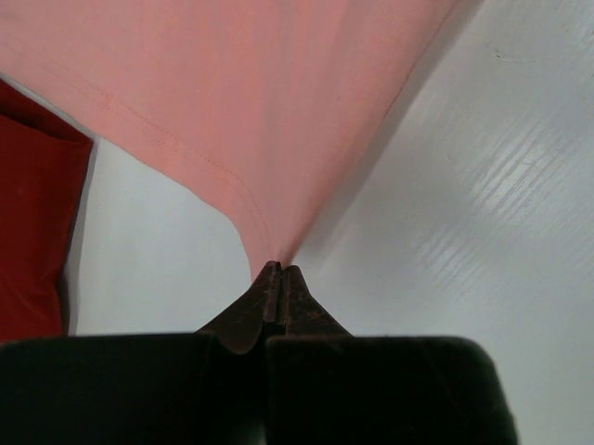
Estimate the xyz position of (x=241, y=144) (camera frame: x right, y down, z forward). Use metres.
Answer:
(-0.030, -0.044, 0.190)

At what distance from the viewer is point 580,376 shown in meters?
0.179

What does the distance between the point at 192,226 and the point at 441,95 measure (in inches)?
5.95

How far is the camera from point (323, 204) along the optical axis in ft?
0.609

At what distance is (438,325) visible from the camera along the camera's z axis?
19.2 centimetres

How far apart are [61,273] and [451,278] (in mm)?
275

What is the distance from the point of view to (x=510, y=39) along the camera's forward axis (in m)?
0.137

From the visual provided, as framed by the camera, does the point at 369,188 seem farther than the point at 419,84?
Yes

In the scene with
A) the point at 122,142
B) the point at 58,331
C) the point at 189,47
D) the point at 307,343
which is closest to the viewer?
the point at 307,343

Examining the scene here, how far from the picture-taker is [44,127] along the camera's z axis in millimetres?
215

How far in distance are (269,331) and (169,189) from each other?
15.8 centimetres

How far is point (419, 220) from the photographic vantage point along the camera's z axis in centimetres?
17.4

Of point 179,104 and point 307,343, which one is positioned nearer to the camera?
point 307,343

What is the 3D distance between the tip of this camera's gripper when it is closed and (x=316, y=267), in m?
0.055

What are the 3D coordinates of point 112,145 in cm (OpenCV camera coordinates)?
(-11.1, -4.9, 21.5)

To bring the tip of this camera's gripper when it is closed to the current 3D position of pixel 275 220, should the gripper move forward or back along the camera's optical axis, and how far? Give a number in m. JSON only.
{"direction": "forward", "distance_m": 0.050}

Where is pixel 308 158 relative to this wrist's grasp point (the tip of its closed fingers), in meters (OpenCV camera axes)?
(0.010, -0.050, 0.030)

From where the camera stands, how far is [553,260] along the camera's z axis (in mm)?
162

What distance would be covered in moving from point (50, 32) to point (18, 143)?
2.47 inches

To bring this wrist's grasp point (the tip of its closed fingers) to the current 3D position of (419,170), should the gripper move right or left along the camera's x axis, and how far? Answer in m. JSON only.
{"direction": "right", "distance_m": 0.061}

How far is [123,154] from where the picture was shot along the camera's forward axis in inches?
8.44

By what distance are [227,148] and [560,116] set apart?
150 millimetres

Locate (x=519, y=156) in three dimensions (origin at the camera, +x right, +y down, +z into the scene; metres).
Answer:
(0.092, -0.030, 0.151)

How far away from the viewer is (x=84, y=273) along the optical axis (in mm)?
267

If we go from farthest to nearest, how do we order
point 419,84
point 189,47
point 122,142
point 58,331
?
1. point 58,331
2. point 122,142
3. point 189,47
4. point 419,84

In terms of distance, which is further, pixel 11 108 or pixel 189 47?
pixel 11 108
